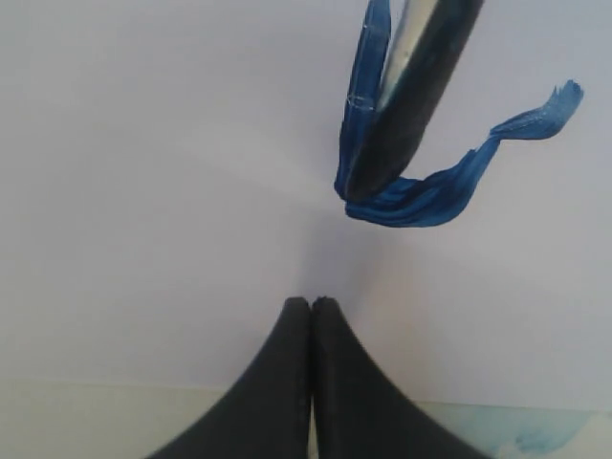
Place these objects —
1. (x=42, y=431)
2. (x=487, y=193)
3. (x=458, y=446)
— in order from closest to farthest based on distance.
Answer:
(x=458, y=446) < (x=42, y=431) < (x=487, y=193)

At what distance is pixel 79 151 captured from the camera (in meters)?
0.144

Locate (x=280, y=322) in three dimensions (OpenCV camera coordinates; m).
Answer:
(-0.005, 0.025, 0.102)

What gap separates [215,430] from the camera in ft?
0.212

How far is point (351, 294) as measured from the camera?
5.79 inches

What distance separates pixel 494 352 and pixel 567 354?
0.026m

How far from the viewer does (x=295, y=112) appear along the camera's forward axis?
6.35 inches

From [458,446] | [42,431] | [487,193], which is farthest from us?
[487,193]

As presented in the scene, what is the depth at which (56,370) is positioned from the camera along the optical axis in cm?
12.8

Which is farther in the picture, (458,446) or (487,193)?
(487,193)

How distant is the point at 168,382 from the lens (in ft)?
0.432

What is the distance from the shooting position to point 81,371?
0.129 metres

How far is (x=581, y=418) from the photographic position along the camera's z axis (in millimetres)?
151

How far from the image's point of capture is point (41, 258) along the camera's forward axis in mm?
134

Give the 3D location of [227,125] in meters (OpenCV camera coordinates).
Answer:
(-0.026, -0.027, 0.155)

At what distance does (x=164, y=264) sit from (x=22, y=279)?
0.038m

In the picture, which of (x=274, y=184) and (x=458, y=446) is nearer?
(x=458, y=446)

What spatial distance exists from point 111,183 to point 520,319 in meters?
0.137

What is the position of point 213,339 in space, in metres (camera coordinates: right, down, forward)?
(-0.026, 0.038, 0.135)

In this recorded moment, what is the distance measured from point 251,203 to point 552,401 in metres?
0.114

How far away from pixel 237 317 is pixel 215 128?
0.061 m

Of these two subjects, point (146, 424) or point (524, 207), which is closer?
point (146, 424)
